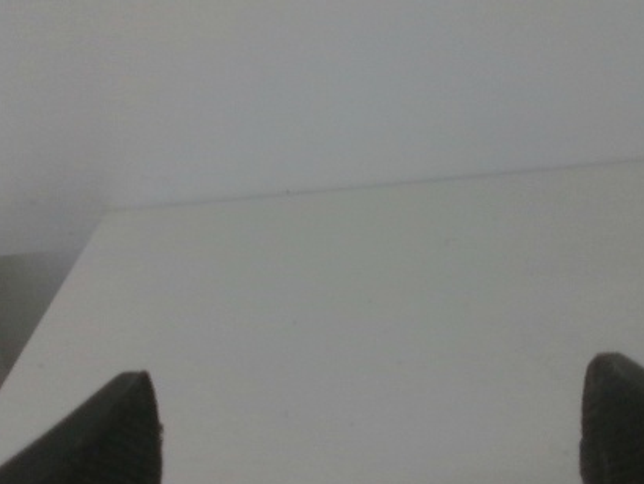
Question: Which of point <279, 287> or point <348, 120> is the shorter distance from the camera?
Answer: point <279, 287>

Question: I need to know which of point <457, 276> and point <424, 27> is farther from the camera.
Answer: point <424, 27>

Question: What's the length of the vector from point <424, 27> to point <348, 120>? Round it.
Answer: 4 inches

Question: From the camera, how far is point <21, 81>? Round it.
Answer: 23 inches

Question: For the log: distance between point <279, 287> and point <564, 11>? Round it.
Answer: 13 inches

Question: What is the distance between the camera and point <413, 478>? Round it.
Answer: 14 inches

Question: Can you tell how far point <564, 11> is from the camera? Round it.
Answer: 23 inches

